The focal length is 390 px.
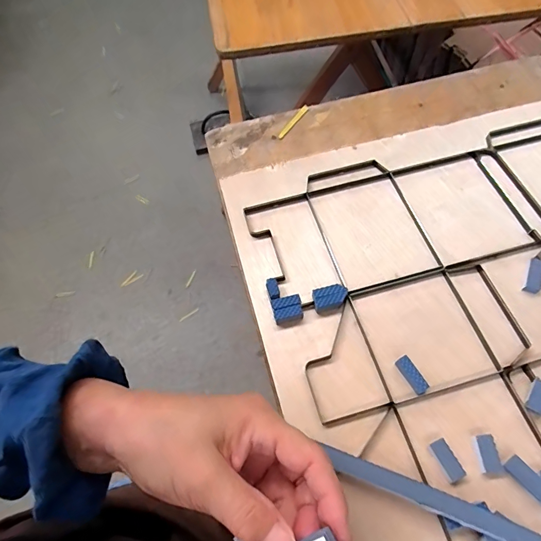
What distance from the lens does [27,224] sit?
1356mm

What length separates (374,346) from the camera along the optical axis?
0.31m

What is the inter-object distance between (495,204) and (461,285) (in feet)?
0.34

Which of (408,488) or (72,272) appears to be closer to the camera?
(408,488)

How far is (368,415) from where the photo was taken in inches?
11.20

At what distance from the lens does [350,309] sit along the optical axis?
1.077ft

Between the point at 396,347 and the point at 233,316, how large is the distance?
2.864ft

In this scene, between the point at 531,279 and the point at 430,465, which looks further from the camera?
the point at 531,279

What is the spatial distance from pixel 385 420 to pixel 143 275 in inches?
43.34

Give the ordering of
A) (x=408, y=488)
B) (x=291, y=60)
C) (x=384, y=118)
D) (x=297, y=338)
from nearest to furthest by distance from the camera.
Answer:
(x=408, y=488), (x=297, y=338), (x=384, y=118), (x=291, y=60)

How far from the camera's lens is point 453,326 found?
0.32m

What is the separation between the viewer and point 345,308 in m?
0.33

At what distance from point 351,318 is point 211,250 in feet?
3.31

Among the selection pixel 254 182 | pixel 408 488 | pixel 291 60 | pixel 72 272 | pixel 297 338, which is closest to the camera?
pixel 408 488

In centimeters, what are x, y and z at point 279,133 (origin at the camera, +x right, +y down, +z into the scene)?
(1.1, -16.2, 45.9)

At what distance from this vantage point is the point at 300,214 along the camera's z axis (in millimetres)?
379

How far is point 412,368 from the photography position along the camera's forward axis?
290 mm

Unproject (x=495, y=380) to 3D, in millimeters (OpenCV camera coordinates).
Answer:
(171, 83, 294)

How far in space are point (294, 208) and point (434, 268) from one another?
14.1cm

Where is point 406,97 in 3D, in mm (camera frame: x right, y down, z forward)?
(167, -213, 478)

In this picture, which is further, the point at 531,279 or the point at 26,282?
the point at 26,282

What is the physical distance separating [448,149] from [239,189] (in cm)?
22.3

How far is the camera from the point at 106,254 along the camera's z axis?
129.1 centimetres
